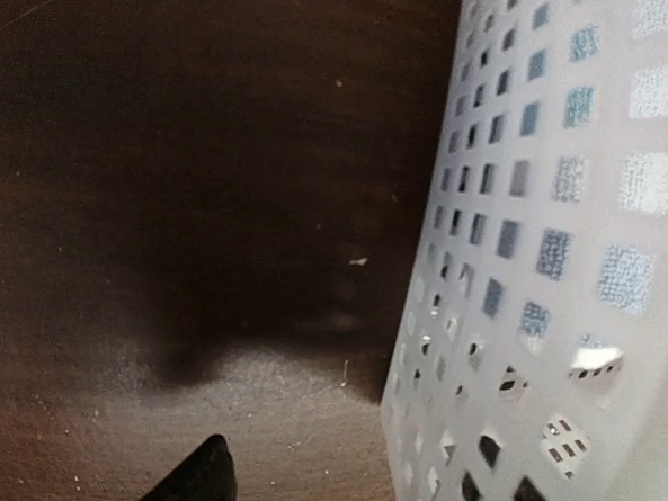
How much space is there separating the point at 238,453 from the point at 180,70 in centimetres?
12.9

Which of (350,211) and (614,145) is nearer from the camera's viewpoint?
(614,145)

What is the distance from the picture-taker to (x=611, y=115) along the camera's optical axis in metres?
0.044

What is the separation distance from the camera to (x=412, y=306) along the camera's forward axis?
0.400 feet

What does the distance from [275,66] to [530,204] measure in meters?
0.078

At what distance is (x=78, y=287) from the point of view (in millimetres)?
96

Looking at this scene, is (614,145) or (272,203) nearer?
(614,145)

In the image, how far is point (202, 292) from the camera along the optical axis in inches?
4.26

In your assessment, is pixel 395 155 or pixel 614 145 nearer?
pixel 614 145

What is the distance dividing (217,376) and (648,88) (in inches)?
5.10

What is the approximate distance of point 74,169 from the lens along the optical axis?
0.294 ft

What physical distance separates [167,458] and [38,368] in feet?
0.184

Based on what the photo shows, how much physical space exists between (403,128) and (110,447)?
0.494 ft

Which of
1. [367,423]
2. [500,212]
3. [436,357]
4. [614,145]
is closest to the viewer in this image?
[614,145]

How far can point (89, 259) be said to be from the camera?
0.096m

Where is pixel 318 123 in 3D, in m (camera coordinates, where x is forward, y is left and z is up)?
(0.108, 0.005, 0.038)

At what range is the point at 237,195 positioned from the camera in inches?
4.16

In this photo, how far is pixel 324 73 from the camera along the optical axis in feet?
0.345

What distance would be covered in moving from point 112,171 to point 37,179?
0.025 meters

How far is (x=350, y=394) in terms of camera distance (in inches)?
5.17

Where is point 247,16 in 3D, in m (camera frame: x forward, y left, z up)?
(0.095, 0.026, 0.068)

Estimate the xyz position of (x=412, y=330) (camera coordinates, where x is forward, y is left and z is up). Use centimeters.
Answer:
(11.9, -2.5, -2.6)

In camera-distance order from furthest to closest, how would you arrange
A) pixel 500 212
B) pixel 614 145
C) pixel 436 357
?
1. pixel 436 357
2. pixel 500 212
3. pixel 614 145
